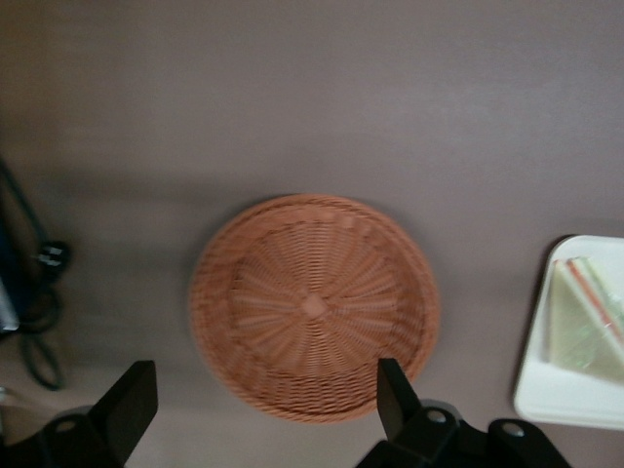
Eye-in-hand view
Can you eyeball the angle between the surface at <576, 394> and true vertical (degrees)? 88°
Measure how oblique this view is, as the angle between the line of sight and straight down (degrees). 15°
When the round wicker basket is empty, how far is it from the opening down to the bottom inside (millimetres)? 42 millimetres
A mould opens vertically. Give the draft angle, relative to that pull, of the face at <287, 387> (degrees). 44°
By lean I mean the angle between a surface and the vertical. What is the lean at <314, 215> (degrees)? 39°
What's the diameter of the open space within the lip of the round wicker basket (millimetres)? 276 millimetres
